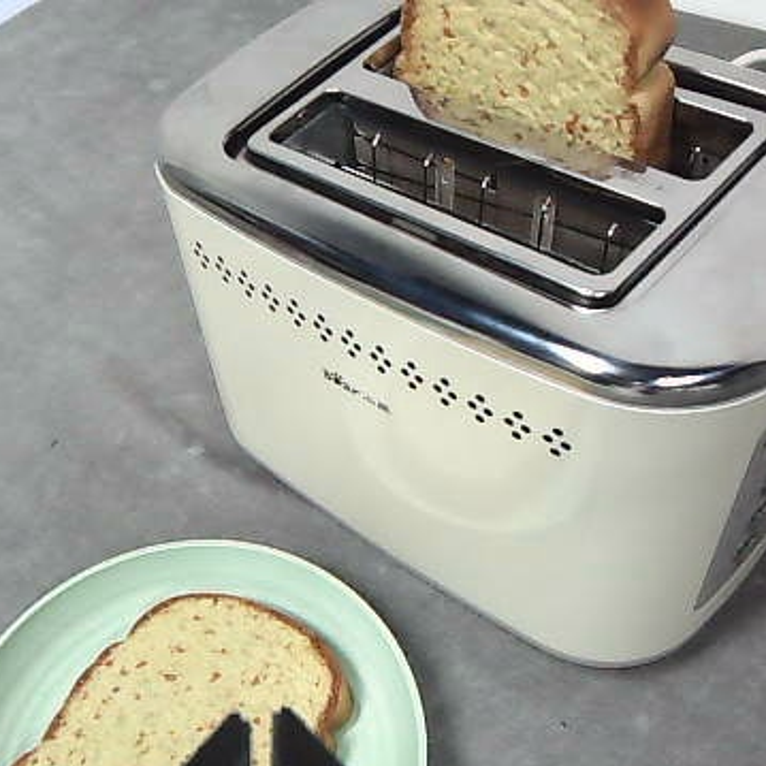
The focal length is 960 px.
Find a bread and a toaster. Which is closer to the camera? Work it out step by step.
Bread: at (564, 80), depth ≈ 33.0 cm
Toaster: at (549, 374), depth ≈ 27.8 cm
Comparison: 27.8 < 33.0
Closer to the camera: toaster
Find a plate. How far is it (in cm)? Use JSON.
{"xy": [9, 703], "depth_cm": 41.8}
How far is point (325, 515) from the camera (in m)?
0.47
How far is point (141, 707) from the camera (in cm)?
39.4
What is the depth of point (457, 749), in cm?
39.2
